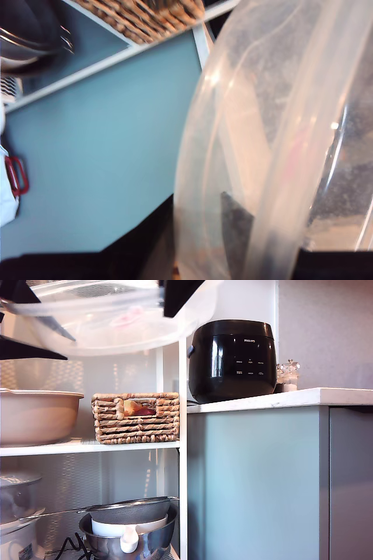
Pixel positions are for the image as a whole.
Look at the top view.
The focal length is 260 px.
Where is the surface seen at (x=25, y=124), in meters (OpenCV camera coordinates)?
(-0.416, -0.052, 0.659)

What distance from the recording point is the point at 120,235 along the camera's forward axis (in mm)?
528

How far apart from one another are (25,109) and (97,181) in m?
0.292

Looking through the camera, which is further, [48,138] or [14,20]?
[48,138]

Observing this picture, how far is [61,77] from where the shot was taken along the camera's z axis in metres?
0.524

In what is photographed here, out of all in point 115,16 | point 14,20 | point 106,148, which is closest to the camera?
point 115,16

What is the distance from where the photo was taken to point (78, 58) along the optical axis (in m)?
0.513

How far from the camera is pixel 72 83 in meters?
0.598

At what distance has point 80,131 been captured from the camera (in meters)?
0.582

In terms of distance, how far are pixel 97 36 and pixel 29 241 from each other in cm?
50.5

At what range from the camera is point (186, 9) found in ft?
1.129

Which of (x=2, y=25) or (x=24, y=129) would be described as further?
(x=24, y=129)

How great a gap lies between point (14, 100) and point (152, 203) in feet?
1.227

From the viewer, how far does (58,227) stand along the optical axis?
59.9cm

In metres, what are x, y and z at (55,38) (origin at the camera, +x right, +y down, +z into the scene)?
(-0.250, -0.194, 0.480)

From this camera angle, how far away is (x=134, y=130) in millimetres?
518

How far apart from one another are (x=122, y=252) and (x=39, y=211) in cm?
65.7
